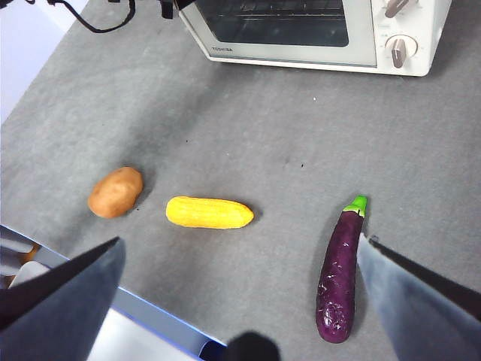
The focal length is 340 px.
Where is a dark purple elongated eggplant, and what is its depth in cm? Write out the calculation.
Location: (343, 266)
Edges: (331, 342), (346, 206)
Span in the image = sqrt((346 - 331)^2 + (342 - 206)^2) = 137 px
Actual span: about 15.0 cm
Distance = focal length * actual span / span in the image = 340 * 15.0 / 137 = 37.2 cm
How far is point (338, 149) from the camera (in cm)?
47.0
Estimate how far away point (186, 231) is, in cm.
50.5
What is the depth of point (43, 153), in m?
0.713
